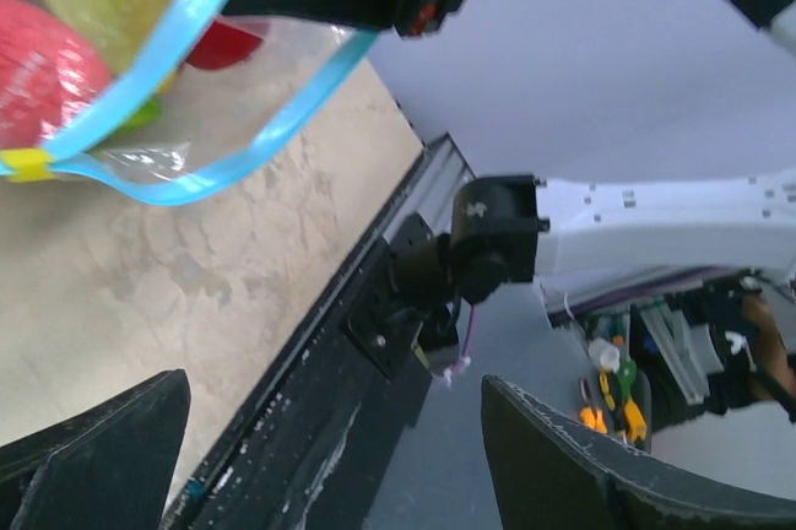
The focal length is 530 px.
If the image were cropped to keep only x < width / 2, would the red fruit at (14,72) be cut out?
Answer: No.
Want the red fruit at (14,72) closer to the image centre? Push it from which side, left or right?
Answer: Left.
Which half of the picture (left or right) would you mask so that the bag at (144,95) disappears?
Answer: Left.
